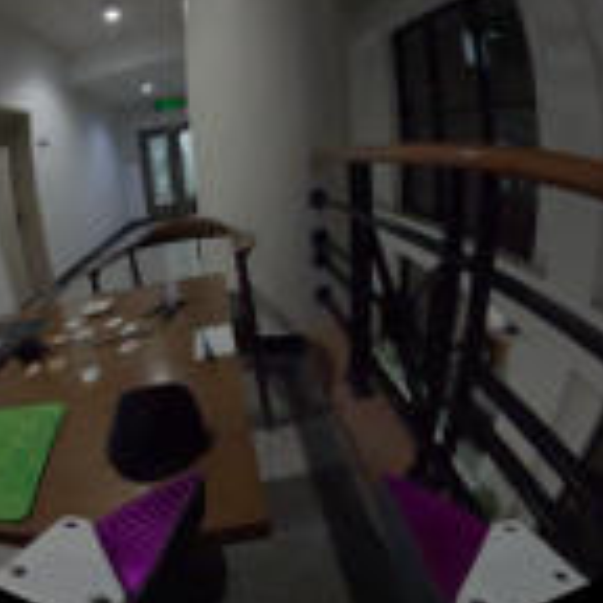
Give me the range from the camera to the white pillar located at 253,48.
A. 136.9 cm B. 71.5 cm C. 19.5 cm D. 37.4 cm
A

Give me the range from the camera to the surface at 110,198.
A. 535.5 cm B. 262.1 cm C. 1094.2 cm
A

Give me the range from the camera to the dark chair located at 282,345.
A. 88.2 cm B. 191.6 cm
B

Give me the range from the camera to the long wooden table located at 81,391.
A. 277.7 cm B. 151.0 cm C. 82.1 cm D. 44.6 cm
D

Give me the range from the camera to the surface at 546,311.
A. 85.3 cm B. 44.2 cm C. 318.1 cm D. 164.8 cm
B

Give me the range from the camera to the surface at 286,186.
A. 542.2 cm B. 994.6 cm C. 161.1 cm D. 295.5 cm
C

